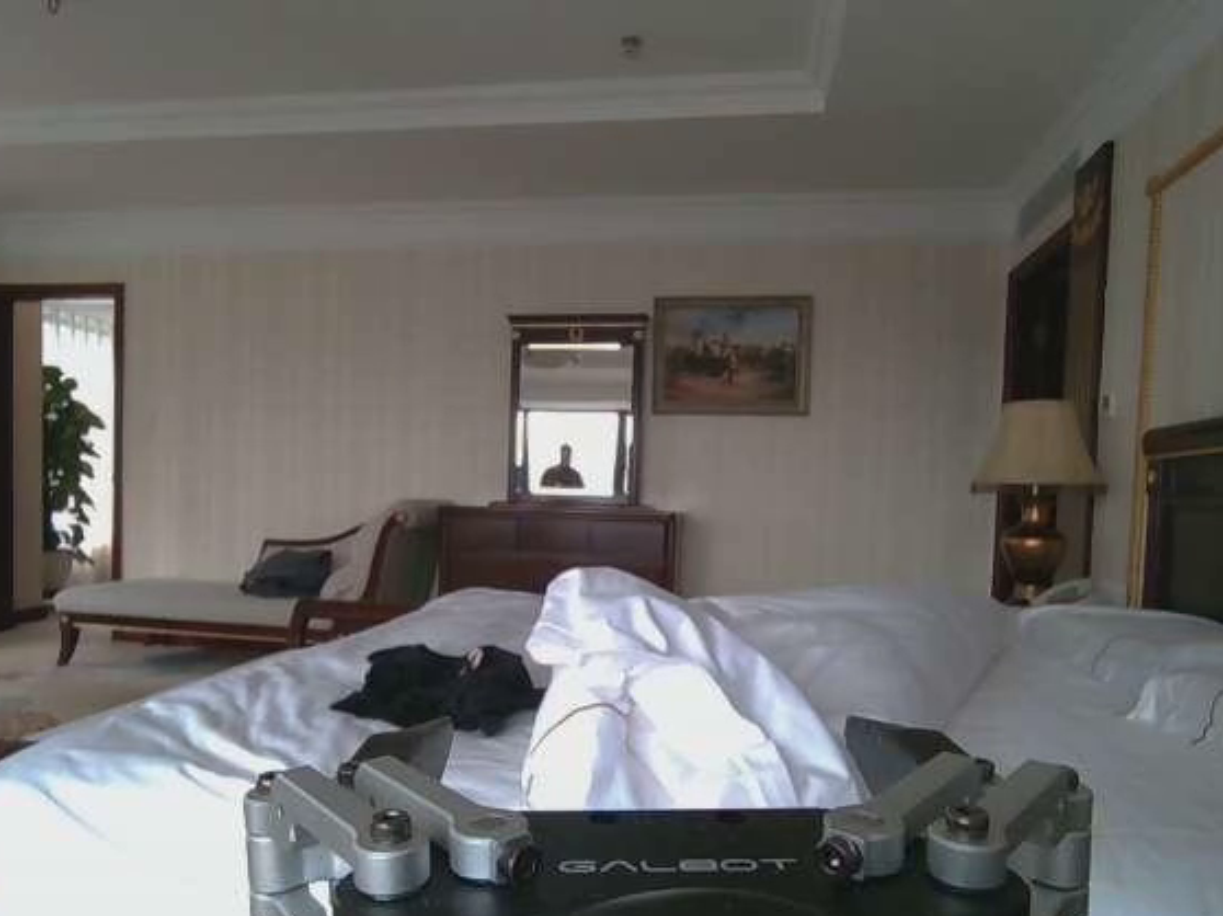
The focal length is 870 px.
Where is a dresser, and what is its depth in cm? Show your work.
Pixel: (500, 546)
Endpoints: (441, 548), (678, 548)
Size in pixels = 678 - 441 = 237 px
Real size ≈ 115.7 cm
Depth = focal length × real size / size in pixels = 870 × 115.7 / 237 = 424.7 cm
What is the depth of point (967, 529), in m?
4.299
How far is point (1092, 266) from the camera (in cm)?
312.6
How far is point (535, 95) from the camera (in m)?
3.546
